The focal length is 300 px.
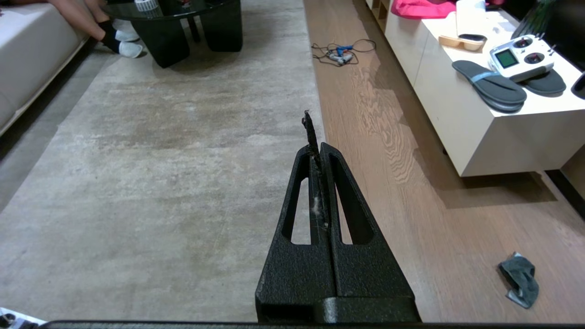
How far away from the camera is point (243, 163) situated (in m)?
1.35

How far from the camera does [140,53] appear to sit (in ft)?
6.73

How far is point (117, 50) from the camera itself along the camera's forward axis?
205.7cm

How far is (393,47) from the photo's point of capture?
1710mm

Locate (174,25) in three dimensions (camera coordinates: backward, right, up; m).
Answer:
(-1.803, -0.720, 0.875)

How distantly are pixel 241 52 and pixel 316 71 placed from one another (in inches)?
21.90

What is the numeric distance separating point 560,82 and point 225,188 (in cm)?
124.0

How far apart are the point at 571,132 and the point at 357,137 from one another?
2.501 feet

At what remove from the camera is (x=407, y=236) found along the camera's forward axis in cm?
107.7

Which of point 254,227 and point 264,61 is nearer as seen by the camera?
point 254,227

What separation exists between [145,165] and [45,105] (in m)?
0.92

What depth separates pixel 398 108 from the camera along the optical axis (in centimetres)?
153.5

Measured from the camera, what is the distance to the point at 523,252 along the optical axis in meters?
1.01

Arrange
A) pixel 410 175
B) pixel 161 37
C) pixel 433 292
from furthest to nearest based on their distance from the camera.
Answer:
pixel 161 37
pixel 410 175
pixel 433 292

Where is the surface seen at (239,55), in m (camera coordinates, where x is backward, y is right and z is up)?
(-1.977, -0.356, 0.760)

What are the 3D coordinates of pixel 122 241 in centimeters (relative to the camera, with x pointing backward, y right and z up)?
(-113.4, -65.5, -27.8)

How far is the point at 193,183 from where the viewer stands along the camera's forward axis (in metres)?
1.29

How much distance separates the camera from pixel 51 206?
4.125 ft

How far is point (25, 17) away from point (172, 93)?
0.86 meters

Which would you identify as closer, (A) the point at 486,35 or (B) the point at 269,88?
(A) the point at 486,35

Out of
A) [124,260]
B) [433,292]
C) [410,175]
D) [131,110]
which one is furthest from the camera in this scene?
[131,110]

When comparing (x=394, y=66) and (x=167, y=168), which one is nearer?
(x=167, y=168)

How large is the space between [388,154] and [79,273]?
1309 millimetres
